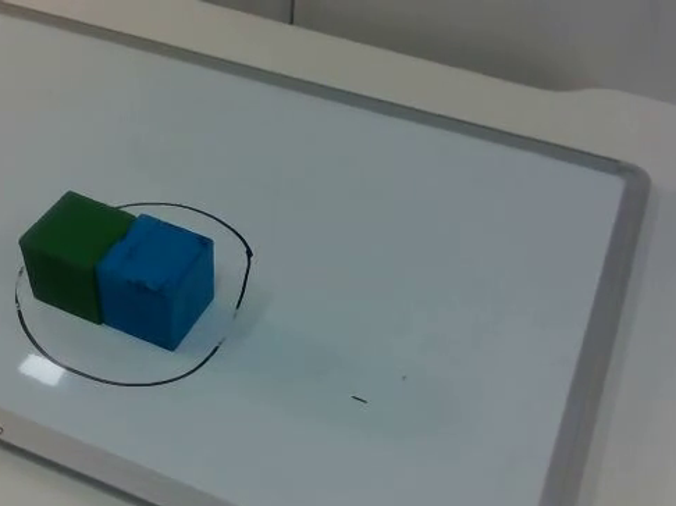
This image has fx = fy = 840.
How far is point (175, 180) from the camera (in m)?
0.605
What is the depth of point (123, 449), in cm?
45.5
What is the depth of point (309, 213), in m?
0.582
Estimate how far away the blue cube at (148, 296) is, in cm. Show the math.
Physical span ≈ 6.8 cm
Edge pixels: (133, 335), (176, 227)
Apparent span = √((176 − 133)² + (335 − 227)²) = 116 px
Depth = focal length × physical span ÷ apparent span = 840 × 6.8 ÷ 116 = 49.2 cm
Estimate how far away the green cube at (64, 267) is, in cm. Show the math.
Physical span ≈ 6.8 cm
Edge pixels: (51, 305), (90, 199)
Apparent span = √((90 − 51)² + (305 − 199)²) = 113 px
Depth = focal length × physical span ÷ apparent span = 840 × 6.8 ÷ 113 = 50.5 cm
